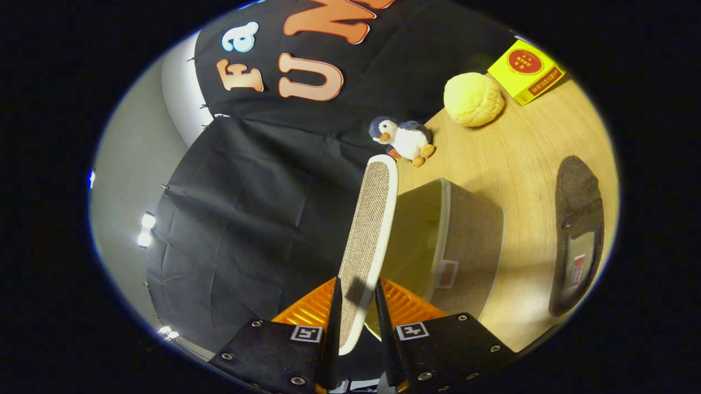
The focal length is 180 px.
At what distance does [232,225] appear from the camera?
841 mm

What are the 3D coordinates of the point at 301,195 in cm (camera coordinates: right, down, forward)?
(-26.9, -1.2, 97.7)

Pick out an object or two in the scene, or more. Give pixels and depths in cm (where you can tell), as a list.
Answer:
- counter (522, 158)
- penguin (404, 140): 53.8 cm

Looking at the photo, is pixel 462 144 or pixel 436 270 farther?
pixel 462 144

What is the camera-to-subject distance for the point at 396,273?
0.34m

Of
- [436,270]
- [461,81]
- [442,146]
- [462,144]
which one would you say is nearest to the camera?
[436,270]

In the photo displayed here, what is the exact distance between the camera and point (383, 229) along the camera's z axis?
5.27 inches

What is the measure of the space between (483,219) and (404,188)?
1.523 ft

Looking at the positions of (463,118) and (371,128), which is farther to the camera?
(371,128)

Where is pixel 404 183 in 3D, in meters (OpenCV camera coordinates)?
(0.203, -0.059, 0.668)

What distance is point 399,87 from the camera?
569mm

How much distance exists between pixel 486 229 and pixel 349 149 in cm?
92.4

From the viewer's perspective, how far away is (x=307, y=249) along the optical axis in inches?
35.20

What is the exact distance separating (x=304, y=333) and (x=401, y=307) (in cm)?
6.2

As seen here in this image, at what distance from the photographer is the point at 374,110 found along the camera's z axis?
2.534ft

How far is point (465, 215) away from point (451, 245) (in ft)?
0.16

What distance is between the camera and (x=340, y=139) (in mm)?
1027

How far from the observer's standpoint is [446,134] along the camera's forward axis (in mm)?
485
